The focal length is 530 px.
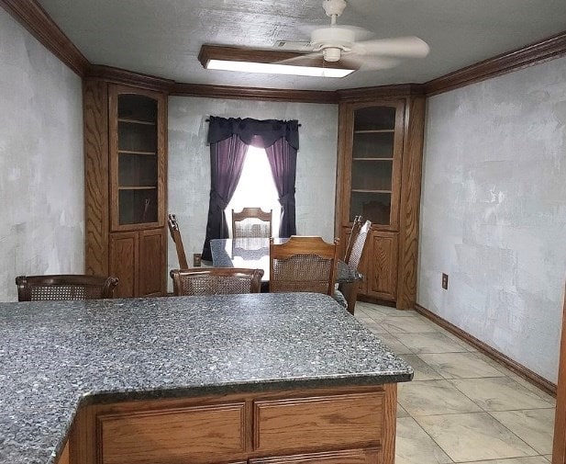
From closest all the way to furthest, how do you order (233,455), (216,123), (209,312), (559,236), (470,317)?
(233,455) < (209,312) < (559,236) < (470,317) < (216,123)

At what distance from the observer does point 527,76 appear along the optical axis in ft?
12.0

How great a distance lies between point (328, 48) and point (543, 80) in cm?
159

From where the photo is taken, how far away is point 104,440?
130cm

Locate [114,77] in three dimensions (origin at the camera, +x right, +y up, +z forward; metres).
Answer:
(-1.47, 1.35, 4.66)

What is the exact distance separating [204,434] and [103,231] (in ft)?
12.2

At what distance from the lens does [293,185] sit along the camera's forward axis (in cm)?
571

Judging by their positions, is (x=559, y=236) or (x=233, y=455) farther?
(x=559, y=236)

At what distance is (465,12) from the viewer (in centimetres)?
284

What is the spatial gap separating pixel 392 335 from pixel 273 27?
2727mm

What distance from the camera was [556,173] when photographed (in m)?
3.35

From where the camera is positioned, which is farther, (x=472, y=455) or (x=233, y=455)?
(x=472, y=455)

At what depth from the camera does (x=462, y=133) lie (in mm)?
4520

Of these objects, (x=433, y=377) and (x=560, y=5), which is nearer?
(x=560, y=5)

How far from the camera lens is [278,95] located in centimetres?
551

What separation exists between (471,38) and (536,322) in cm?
189

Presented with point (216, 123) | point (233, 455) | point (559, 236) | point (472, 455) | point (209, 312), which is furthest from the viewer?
point (216, 123)

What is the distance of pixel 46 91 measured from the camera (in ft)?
11.2

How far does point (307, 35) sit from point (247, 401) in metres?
2.55

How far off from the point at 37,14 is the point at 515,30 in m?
2.73

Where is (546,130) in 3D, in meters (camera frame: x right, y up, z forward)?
(1.71, 0.65, 3.46)

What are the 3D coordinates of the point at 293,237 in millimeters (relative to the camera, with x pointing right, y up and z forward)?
(54, -29, 2850)

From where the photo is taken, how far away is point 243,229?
526 centimetres
